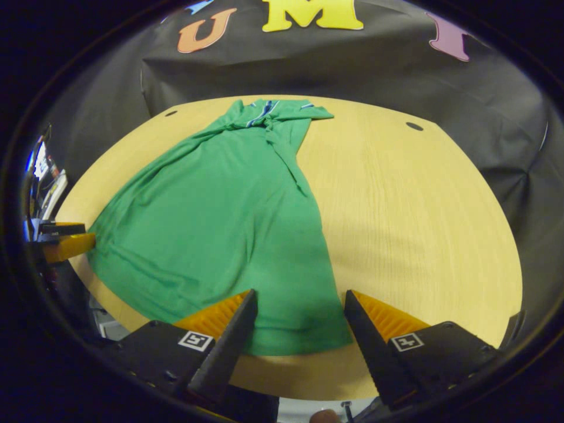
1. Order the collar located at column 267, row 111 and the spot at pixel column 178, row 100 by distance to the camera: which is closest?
The collar located at column 267, row 111
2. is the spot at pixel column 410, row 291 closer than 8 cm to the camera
No
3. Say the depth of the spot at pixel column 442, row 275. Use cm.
13.6 cm
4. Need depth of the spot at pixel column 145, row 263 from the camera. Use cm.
15.7 cm
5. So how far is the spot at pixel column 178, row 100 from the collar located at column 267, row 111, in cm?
71.7 cm
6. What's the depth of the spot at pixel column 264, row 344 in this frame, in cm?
11.5 cm
